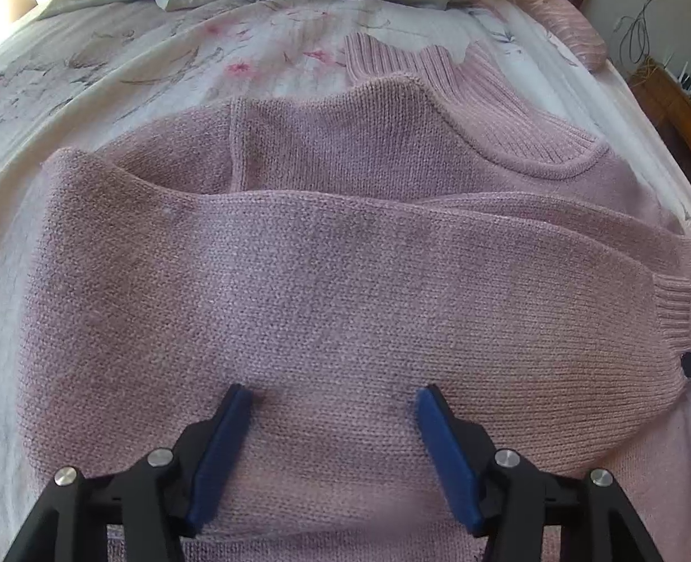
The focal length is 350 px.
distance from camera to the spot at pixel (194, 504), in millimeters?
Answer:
The depth is 60mm.
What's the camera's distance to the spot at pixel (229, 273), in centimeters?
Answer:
12.1cm.
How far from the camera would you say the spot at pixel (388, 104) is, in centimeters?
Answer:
About 13.8cm.
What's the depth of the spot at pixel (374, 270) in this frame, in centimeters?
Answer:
12.7cm or so.
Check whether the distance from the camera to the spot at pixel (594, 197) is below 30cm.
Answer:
Yes.
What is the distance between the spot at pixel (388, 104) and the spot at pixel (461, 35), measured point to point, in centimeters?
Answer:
Estimated: 29.3cm.
